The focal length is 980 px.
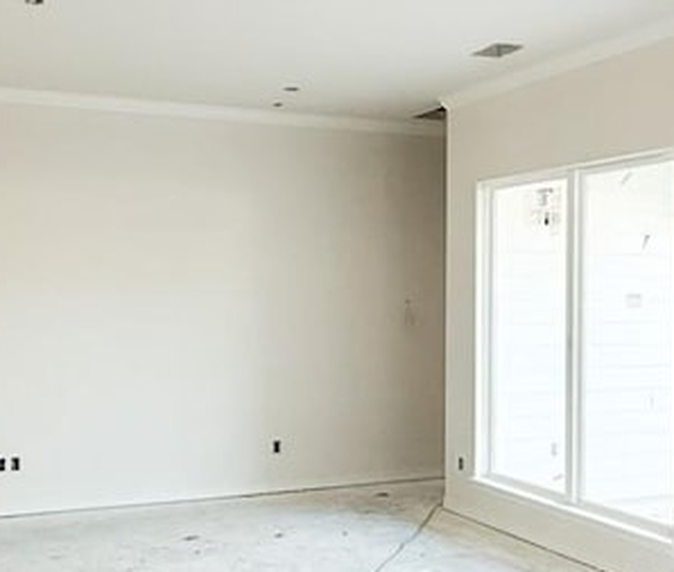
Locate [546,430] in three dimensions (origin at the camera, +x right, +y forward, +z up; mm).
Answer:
(1328, 6106, -917)

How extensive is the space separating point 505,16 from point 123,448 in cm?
414

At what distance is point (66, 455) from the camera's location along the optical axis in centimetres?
697

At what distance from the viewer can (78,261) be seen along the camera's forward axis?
702cm

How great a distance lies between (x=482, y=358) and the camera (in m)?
6.61

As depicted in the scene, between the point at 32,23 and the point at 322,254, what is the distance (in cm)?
315

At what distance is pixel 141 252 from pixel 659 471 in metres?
3.93

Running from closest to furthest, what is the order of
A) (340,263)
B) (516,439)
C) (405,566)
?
1. (405,566)
2. (516,439)
3. (340,263)

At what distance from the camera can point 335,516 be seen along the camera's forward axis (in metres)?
6.70

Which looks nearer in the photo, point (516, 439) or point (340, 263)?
point (516, 439)

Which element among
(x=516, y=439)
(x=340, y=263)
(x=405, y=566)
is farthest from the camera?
(x=340, y=263)

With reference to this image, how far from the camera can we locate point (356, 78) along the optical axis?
20.6 feet

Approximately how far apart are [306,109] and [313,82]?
3.16ft

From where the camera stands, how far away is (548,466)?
6.10m

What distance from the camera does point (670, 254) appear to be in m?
5.13

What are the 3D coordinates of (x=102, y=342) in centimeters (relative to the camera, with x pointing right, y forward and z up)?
(-165, 707, -40)

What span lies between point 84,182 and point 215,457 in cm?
222

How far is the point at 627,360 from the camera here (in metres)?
5.49

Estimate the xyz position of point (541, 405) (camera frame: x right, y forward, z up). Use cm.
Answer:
(131, 616, -77)

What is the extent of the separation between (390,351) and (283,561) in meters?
2.70

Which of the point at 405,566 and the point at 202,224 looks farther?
the point at 202,224

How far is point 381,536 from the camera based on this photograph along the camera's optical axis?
242 inches

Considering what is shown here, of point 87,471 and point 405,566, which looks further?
point 87,471
